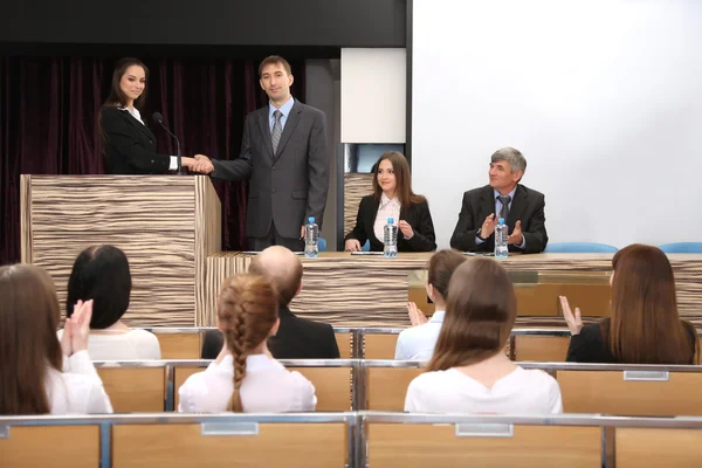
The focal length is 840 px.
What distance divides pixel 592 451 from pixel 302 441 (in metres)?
0.55

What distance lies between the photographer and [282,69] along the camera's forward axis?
189 inches

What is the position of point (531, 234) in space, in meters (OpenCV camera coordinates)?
(1.01, 0.00, 4.69)

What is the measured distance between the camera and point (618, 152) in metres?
6.24

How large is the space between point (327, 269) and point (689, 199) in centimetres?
336

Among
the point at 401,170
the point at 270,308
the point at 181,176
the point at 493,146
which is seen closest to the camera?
the point at 270,308

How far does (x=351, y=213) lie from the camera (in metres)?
6.66

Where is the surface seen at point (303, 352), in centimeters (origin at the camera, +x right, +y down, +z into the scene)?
(-15, 36, 258)

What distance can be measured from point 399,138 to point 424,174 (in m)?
0.35

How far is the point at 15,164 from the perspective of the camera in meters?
7.50

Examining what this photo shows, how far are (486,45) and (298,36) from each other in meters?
1.39

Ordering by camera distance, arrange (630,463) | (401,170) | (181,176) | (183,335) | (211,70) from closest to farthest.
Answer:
(630,463), (183,335), (181,176), (401,170), (211,70)

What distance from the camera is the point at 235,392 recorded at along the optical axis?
1.95 metres

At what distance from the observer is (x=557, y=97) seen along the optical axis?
20.5 ft

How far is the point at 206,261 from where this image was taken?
414 cm

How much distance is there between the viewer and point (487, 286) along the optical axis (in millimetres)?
2023

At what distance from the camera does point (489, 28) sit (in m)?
6.27

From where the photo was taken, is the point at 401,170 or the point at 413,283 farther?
the point at 401,170

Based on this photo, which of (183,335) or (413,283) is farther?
(413,283)

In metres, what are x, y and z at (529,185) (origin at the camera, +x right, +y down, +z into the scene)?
(1.33, -0.36, 6.27)

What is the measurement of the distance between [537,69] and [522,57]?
14 centimetres

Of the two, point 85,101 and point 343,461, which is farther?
point 85,101

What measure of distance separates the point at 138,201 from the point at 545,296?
2008mm
